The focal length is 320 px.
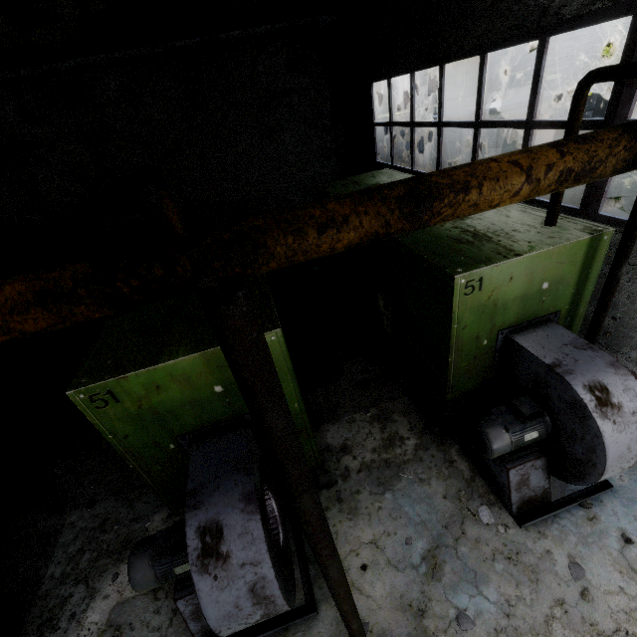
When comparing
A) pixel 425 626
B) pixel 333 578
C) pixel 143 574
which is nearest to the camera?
pixel 333 578

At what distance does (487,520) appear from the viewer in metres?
4.07

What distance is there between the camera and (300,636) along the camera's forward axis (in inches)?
138

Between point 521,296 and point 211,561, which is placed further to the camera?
point 521,296

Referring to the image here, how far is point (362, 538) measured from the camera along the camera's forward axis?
4.16 metres

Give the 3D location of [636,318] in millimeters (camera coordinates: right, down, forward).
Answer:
(4559, -7, 4566)

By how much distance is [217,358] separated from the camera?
10.3 feet

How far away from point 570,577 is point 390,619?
204 centimetres

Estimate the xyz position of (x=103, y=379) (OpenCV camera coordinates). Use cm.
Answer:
(-200, 57, 296)

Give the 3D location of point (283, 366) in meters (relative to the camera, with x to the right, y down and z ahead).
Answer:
(-0.38, 0.52, 3.40)

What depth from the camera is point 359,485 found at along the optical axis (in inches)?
187

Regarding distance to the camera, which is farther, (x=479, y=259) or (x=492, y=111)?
(x=492, y=111)

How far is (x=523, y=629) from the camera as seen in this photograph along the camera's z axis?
3256 mm

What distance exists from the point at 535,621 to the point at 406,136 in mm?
17506

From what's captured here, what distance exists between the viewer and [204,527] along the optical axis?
9.19 ft

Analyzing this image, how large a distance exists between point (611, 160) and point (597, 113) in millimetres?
22095

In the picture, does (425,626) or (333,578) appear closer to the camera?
(333,578)

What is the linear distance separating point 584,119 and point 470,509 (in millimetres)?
5629

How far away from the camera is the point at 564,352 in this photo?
363 cm

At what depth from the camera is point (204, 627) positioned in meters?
3.51

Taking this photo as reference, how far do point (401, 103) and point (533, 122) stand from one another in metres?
80.5

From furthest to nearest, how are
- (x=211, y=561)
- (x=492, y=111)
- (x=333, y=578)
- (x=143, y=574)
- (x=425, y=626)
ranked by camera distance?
(x=492, y=111) > (x=425, y=626) > (x=143, y=574) > (x=211, y=561) > (x=333, y=578)

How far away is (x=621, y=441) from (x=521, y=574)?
6.17ft
